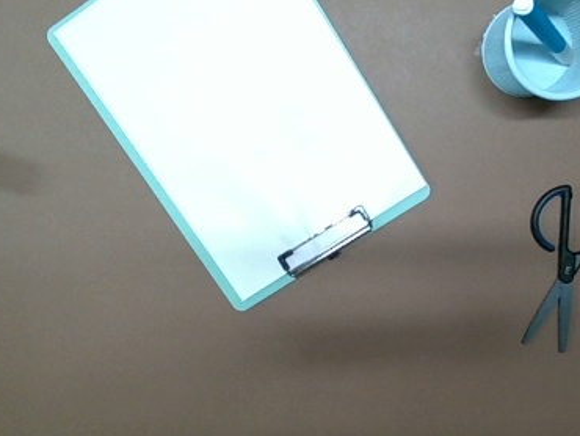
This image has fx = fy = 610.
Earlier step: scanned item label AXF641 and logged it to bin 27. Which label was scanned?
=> The scanned label was AXF641.
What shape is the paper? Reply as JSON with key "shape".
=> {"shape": "rectangle"}
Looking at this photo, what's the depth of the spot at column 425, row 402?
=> Approx. 591 mm
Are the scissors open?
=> Yes, the scissors' blades are spread apart.
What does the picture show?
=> A clipboard holding white paper lies on a brown surface, with black-handled scissors and a light blue cup holding a blue pen or marker to the right.
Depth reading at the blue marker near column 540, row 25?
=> Approx. 454 mm
